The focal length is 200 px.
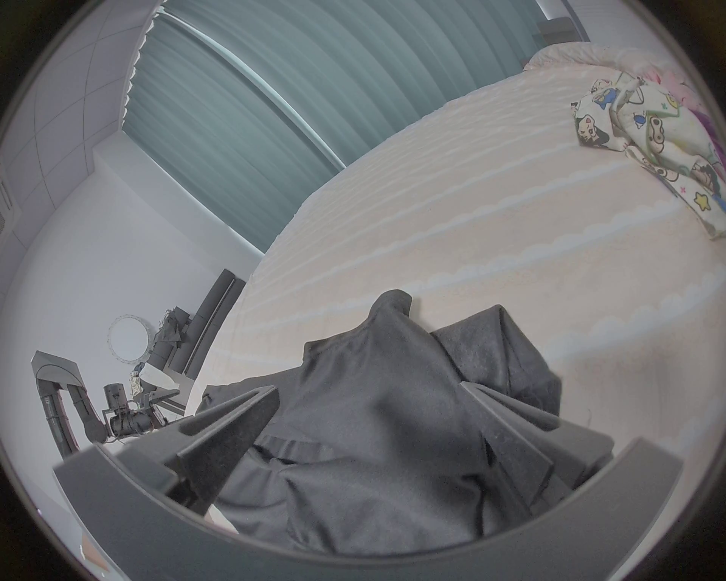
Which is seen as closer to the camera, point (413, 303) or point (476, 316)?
point (476, 316)

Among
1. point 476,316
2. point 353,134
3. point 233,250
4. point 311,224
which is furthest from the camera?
point 233,250

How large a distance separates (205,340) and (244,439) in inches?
83.38

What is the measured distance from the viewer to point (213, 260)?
6.185 feet

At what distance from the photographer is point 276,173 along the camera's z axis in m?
1.42

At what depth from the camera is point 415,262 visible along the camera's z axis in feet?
0.68

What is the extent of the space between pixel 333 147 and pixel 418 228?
137.7 cm

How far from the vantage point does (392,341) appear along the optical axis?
6.12 inches

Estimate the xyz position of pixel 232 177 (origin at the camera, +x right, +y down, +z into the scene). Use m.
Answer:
(-1.226, -1.055, 1.477)

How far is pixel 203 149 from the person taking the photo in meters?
1.22

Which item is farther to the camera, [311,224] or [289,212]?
[289,212]

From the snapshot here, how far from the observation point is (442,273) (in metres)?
0.17

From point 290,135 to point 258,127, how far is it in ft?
0.95

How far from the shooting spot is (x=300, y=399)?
0.18 m

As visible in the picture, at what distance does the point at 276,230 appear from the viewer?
197.0 cm

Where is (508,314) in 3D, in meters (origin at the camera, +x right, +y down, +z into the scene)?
(0.101, 0.016, 0.116)

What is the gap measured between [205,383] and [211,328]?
1.52 m

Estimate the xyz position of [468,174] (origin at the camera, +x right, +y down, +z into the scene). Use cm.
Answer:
(15.2, -16.6, 23.7)

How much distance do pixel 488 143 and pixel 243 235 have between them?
2507 mm

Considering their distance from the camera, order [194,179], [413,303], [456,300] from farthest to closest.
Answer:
1. [194,179]
2. [413,303]
3. [456,300]

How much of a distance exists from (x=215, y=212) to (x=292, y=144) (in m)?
1.31

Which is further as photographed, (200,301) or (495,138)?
(200,301)

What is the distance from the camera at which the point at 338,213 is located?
513 millimetres
